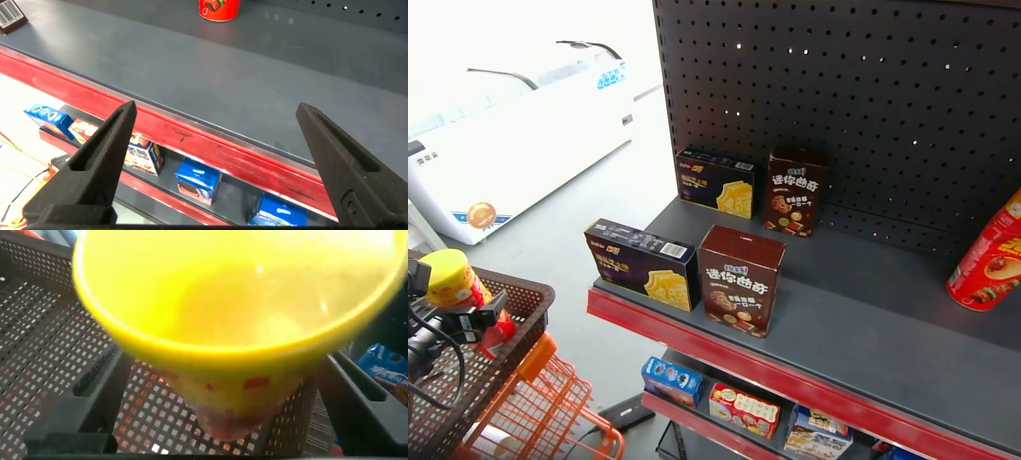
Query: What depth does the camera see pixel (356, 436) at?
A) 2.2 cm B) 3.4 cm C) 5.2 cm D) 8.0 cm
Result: D
